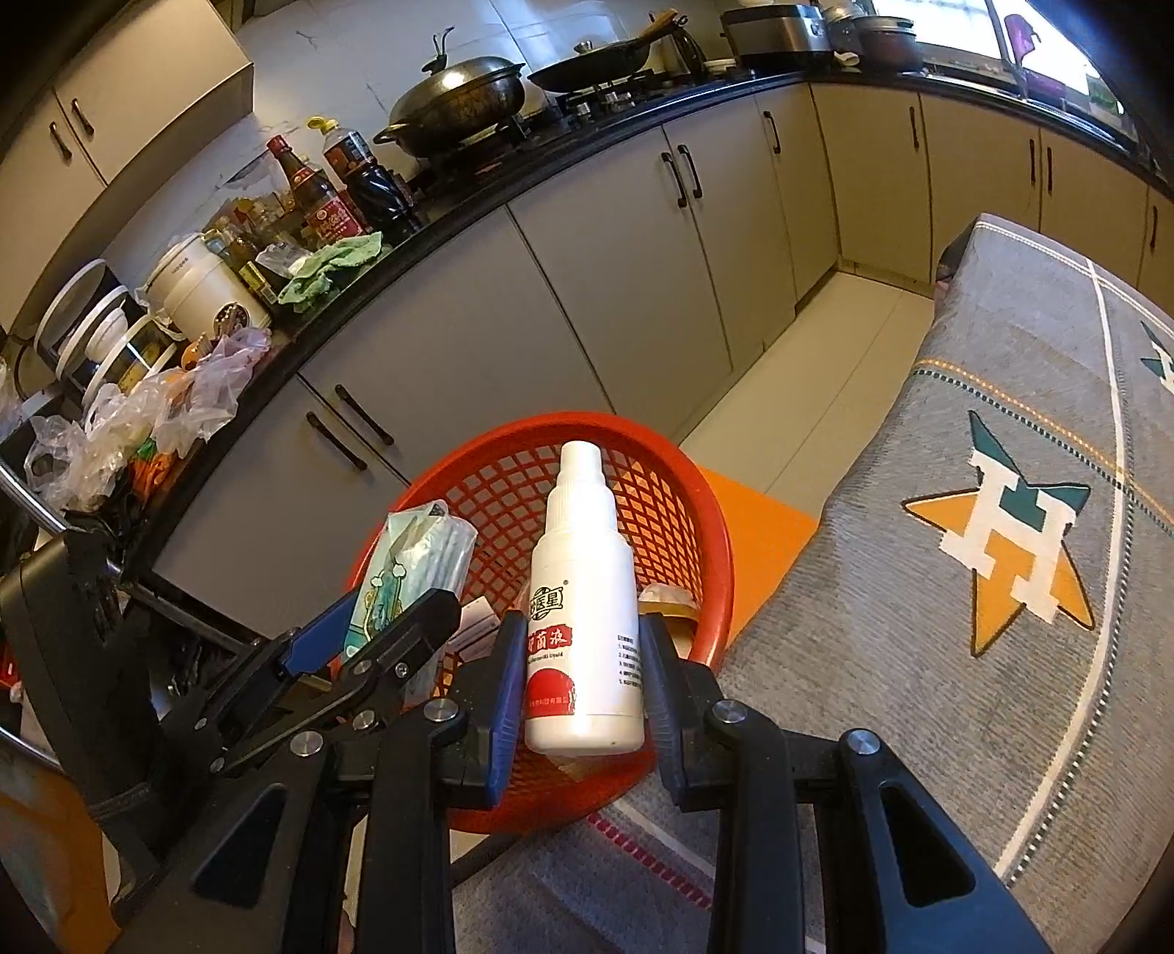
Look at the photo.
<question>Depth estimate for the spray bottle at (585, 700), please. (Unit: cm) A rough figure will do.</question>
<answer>about 10 cm</answer>
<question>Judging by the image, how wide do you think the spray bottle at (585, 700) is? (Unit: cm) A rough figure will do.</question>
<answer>about 3 cm</answer>
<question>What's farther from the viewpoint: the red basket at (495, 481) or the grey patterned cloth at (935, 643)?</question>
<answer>the red basket</answer>
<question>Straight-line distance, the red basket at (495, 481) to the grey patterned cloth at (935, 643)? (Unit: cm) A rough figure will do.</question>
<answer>about 24 cm</answer>
